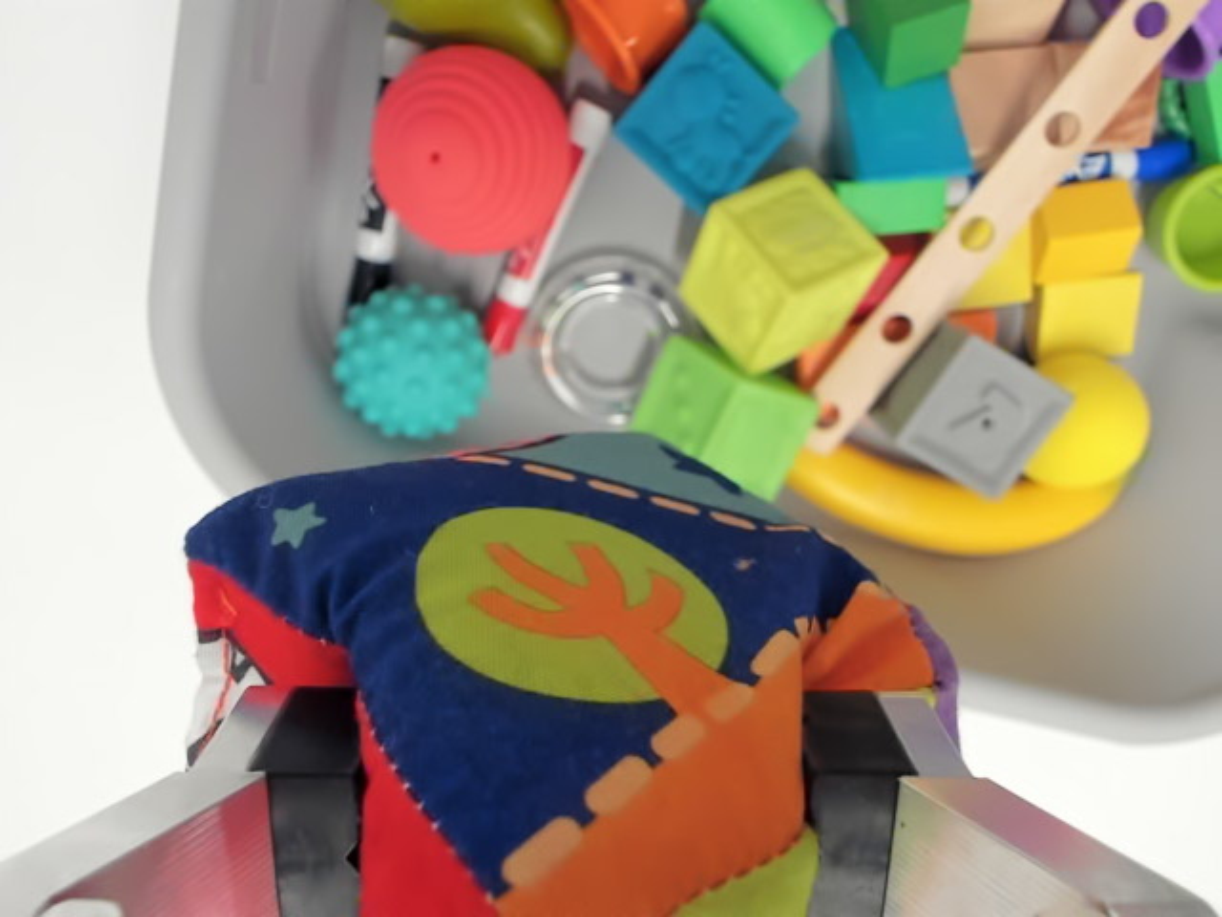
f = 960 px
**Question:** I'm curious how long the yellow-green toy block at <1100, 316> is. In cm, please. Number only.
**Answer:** 4.9

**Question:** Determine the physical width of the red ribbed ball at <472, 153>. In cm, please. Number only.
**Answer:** 7.8

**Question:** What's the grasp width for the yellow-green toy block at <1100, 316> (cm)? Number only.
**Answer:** 3.3

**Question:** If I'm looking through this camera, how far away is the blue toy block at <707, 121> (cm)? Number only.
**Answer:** 39.1

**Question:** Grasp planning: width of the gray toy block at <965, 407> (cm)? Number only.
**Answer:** 6.4

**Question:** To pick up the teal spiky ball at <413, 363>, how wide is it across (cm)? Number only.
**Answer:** 6.5

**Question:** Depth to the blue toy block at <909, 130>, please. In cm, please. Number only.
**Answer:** 40.1

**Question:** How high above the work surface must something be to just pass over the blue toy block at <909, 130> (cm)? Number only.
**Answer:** 6.0

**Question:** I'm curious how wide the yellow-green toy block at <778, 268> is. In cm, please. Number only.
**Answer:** 7.6

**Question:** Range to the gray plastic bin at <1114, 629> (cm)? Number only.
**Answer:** 43.5

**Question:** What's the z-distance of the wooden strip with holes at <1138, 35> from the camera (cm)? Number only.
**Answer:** 37.6

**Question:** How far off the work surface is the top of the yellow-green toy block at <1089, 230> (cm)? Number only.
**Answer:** 4.2

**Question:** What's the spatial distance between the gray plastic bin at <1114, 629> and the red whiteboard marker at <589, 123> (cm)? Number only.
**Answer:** 32.3

